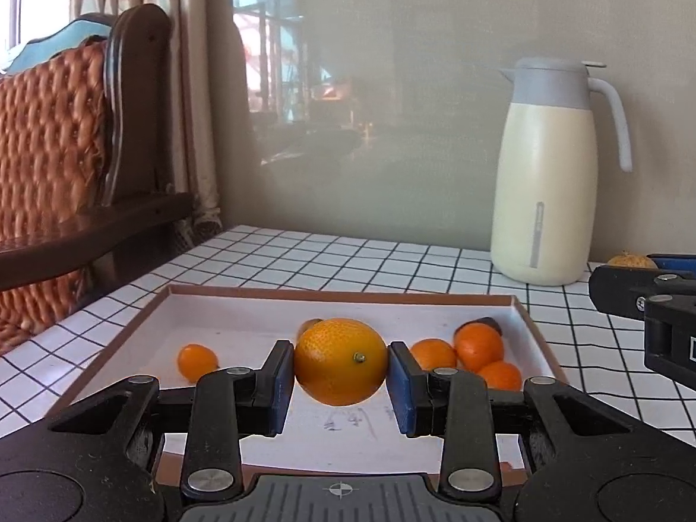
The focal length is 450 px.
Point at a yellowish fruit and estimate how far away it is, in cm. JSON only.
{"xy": [339, 356], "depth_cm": 14.0}
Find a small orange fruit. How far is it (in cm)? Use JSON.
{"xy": [194, 361], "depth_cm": 33.4}
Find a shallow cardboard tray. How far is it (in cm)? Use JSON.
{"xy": [237, 321], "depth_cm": 41.9}
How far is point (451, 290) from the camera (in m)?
0.514
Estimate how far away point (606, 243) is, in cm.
59.2
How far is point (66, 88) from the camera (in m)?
0.650
